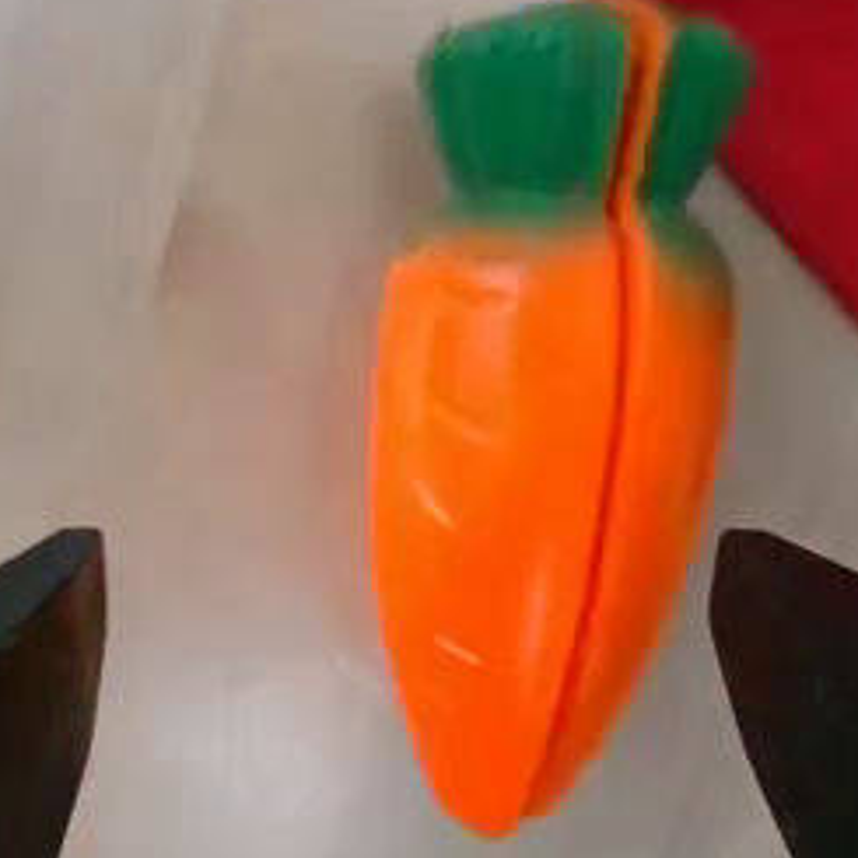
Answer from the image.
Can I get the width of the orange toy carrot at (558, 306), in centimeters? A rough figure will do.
Around 4 centimeters across.
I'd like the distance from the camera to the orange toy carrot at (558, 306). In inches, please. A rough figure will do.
That's 4 inches.
